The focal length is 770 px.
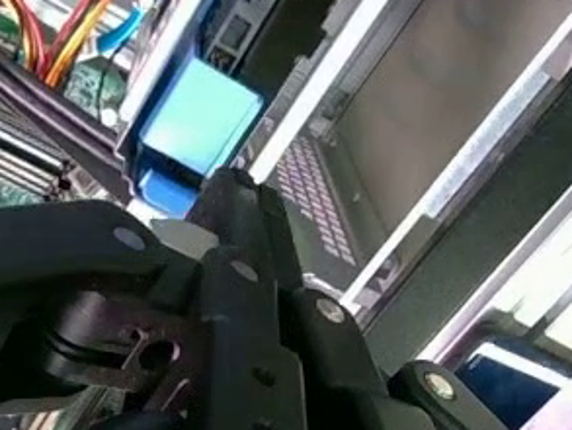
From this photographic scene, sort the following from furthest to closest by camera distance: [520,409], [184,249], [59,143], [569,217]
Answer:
[520,409] → [569,217] → [59,143] → [184,249]

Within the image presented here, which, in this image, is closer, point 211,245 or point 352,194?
point 211,245

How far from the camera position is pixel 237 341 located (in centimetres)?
9.8

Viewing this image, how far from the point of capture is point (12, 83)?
0.266m

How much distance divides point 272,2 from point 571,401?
34.6cm

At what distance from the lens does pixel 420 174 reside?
0.266m

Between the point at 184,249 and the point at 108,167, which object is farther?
the point at 108,167

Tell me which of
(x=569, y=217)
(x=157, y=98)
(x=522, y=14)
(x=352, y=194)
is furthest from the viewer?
(x=569, y=217)

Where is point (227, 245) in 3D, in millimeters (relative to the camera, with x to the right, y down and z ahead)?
(-10, 5, 126)

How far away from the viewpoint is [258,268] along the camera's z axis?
0.412ft

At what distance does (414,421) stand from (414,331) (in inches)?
4.67

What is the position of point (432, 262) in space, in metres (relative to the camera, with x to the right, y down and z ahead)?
(0.038, 0.013, 0.210)

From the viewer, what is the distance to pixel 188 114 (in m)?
0.201

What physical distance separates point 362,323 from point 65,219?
0.419 ft

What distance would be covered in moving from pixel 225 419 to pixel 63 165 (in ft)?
0.928

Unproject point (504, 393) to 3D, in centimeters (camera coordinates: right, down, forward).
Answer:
(12.2, 10.1, 44.7)

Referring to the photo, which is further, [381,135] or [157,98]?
[381,135]

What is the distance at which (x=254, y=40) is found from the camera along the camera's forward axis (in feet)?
0.650

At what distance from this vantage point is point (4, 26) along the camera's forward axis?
0.323 m

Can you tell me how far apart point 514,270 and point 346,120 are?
0.449ft

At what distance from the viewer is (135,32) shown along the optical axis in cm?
28.5

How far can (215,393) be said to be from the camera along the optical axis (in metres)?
0.085

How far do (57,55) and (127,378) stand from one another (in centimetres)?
19.0
